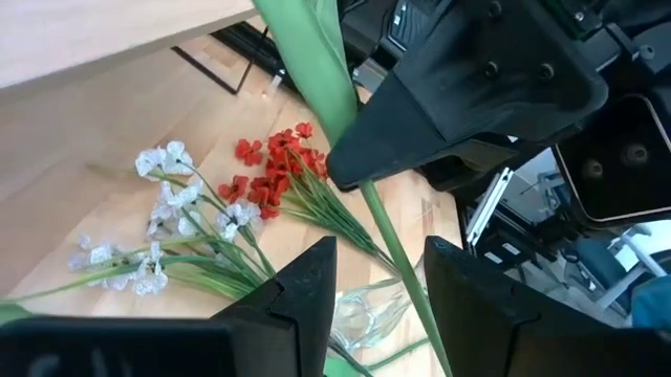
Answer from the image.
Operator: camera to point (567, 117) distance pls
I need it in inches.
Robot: 4.1 inches
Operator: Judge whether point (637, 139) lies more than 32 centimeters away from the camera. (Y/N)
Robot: N
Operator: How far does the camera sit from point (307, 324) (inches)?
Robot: 2.6 inches
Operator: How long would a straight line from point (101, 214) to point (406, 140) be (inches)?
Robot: 11.2 inches
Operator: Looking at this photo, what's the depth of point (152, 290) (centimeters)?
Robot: 24.4 centimeters
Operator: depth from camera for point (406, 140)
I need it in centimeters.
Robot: 11.3 centimeters
